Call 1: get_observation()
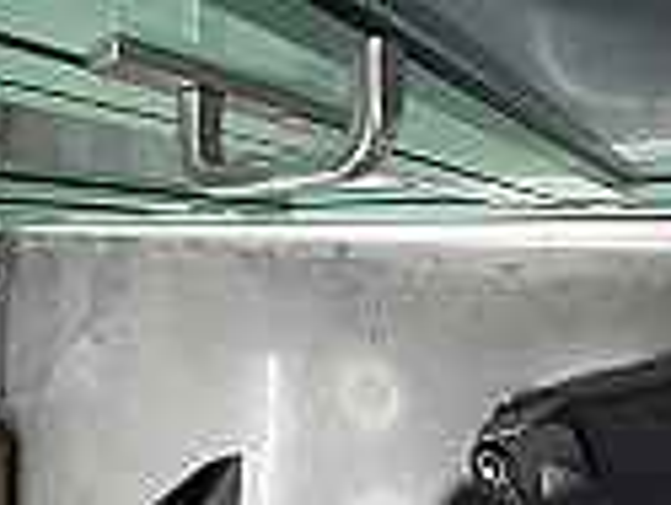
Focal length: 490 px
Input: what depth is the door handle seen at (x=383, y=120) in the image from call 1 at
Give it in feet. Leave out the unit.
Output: 0.6
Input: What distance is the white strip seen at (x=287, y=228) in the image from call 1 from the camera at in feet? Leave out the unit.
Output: 5.6
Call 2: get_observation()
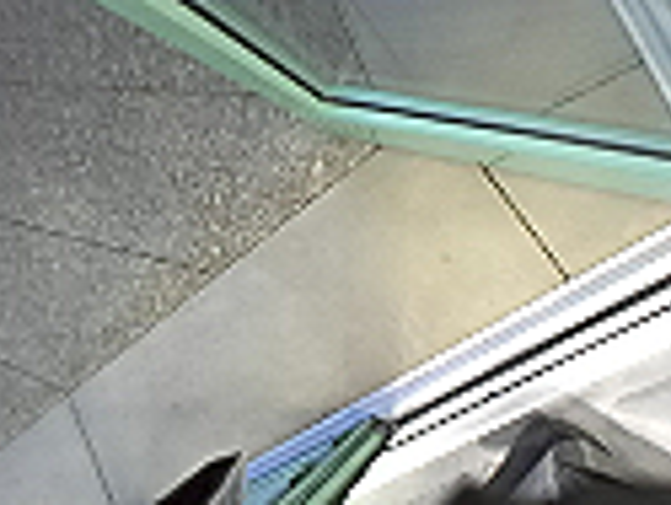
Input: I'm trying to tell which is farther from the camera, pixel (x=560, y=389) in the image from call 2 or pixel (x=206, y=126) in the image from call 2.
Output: pixel (x=206, y=126) in the image from call 2
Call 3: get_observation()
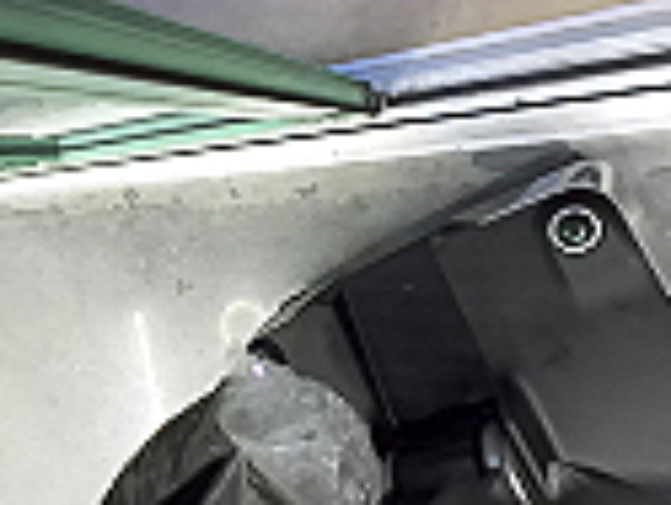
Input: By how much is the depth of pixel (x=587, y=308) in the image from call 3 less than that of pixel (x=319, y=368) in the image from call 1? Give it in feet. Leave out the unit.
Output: 3.4
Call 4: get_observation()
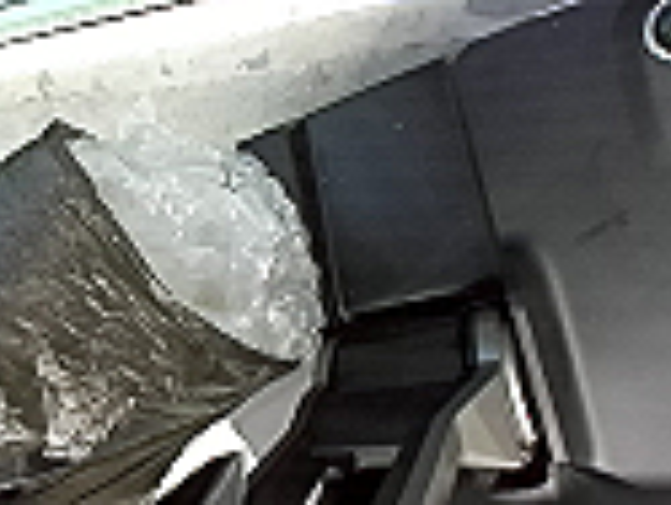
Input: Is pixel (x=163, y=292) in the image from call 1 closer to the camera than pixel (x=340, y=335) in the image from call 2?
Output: Nope.
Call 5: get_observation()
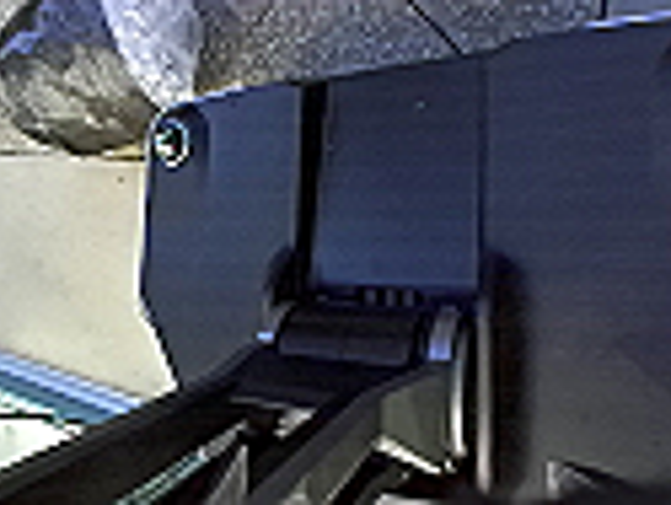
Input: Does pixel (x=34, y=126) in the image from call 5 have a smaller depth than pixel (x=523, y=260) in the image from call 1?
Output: Yep.
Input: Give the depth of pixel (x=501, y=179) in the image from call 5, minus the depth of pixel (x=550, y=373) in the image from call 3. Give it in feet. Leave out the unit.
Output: -0.7
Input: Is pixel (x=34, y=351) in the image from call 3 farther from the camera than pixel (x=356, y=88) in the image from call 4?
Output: Yep.
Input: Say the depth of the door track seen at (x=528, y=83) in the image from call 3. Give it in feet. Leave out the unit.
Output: 2.5
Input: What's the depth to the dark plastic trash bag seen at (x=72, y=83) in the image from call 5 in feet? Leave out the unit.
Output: 2.4
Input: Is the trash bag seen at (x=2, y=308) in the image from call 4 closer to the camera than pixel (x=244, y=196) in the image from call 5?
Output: Yep.
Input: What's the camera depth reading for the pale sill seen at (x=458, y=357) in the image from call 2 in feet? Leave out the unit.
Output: 3.6
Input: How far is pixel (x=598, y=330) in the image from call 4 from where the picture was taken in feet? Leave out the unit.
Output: 1.3
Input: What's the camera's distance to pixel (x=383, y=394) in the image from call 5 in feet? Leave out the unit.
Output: 0.9
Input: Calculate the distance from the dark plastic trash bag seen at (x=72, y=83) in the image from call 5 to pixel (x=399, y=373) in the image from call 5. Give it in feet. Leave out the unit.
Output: 2.3
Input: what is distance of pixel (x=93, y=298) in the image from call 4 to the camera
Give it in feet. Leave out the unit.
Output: 0.9
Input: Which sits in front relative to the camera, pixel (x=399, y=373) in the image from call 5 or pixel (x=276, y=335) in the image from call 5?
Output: pixel (x=399, y=373) in the image from call 5
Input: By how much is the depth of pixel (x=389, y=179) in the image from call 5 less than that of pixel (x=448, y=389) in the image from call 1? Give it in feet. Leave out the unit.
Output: 2.7
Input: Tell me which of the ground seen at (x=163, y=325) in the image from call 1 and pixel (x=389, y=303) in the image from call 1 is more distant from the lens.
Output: ground seen at (x=163, y=325) in the image from call 1
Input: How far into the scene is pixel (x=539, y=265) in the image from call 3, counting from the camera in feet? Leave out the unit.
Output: 2.0
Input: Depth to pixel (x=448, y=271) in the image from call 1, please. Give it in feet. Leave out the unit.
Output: 4.3
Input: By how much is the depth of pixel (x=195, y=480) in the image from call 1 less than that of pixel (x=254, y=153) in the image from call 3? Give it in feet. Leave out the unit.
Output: 3.1
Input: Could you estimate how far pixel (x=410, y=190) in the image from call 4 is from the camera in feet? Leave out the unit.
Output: 1.6
